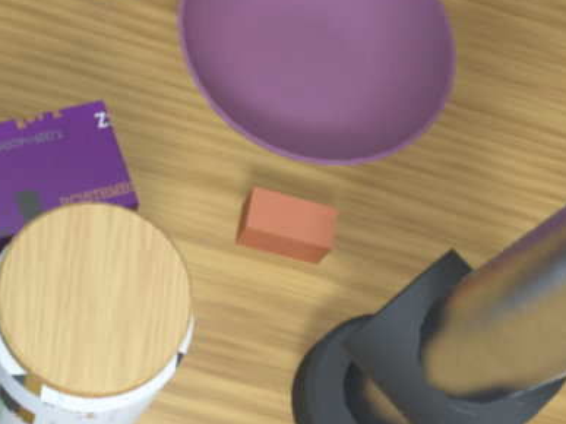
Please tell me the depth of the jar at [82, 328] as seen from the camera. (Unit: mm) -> 403 mm
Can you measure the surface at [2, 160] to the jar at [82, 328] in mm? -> 134 mm
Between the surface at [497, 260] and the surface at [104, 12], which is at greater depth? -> the surface at [104, 12]
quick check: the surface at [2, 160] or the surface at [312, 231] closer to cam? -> the surface at [2, 160]
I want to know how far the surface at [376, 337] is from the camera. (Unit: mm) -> 465 mm
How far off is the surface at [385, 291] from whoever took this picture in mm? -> 615 mm
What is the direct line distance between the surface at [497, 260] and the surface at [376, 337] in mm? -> 85 mm
